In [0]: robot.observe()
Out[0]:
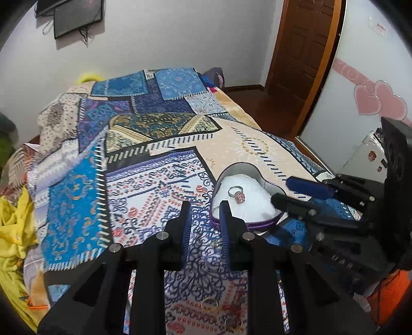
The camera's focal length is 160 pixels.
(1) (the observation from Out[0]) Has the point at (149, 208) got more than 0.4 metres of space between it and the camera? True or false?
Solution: False.
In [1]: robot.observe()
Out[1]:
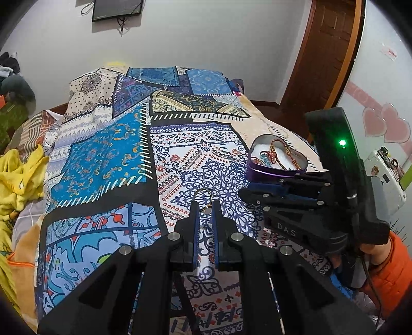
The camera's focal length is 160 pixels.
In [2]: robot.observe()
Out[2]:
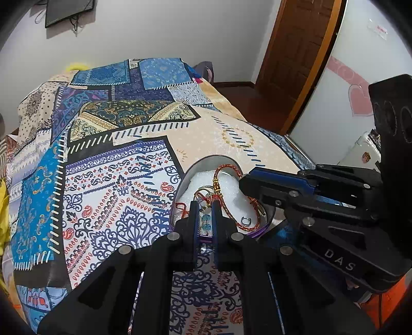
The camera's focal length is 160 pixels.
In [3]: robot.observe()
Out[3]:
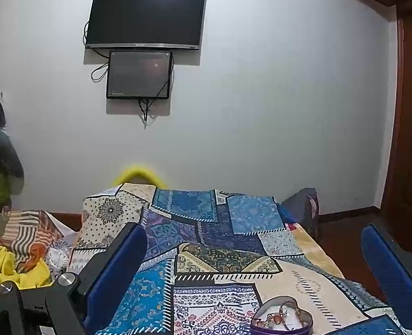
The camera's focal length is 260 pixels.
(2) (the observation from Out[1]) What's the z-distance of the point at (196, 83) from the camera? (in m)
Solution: 0.663
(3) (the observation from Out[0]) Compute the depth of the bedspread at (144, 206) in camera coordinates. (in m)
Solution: 0.209
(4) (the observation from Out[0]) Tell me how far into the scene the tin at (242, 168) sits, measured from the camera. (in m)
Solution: 0.227
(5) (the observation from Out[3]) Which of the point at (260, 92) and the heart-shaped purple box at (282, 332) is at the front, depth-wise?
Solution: heart-shaped purple box at (282, 332)
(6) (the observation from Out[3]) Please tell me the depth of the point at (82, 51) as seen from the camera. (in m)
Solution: 1.389
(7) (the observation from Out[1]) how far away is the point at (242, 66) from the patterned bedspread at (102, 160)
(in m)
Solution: 1.753
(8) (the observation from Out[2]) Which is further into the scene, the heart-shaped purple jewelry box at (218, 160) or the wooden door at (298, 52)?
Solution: wooden door
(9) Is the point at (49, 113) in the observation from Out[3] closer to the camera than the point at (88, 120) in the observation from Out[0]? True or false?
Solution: False.
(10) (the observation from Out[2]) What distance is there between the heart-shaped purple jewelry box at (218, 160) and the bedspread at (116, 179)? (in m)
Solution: 0.130
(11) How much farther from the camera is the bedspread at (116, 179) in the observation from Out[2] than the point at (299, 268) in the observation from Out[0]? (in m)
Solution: 0.126
